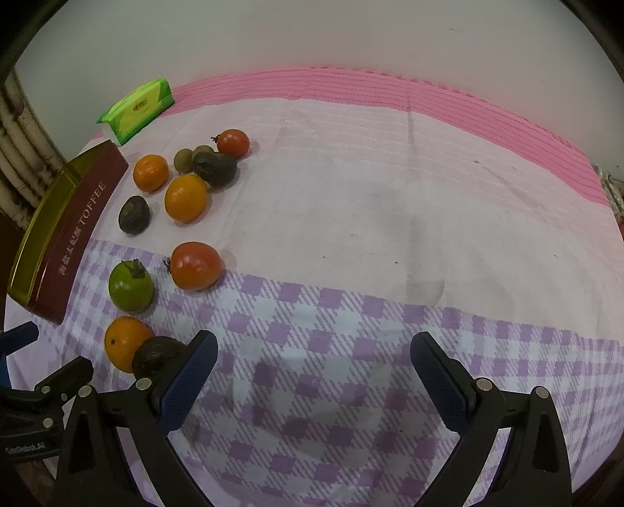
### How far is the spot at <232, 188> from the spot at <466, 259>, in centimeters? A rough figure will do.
approx. 20 cm

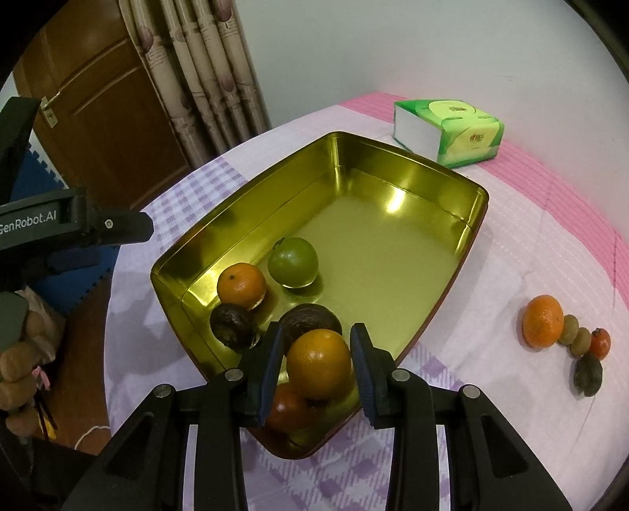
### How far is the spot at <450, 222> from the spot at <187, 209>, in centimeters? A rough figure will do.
approx. 31 cm

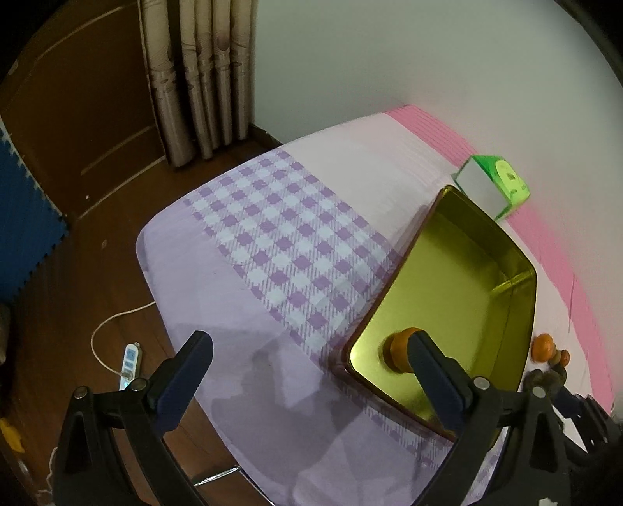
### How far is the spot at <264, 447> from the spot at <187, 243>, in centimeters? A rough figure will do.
approx. 19 cm

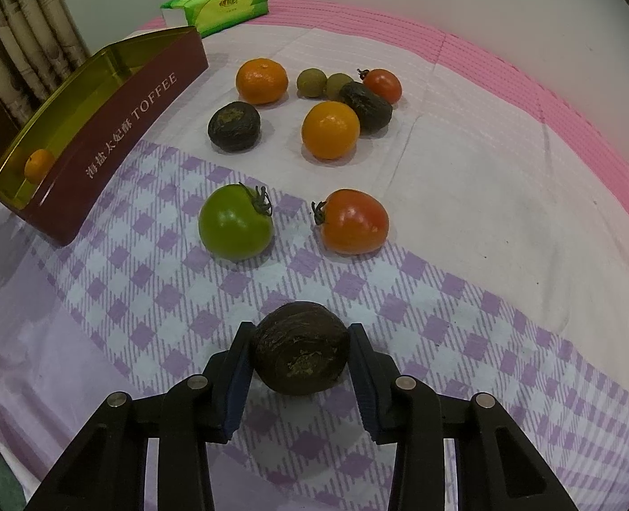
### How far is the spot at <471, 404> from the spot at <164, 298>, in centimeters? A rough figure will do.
approx. 15 cm

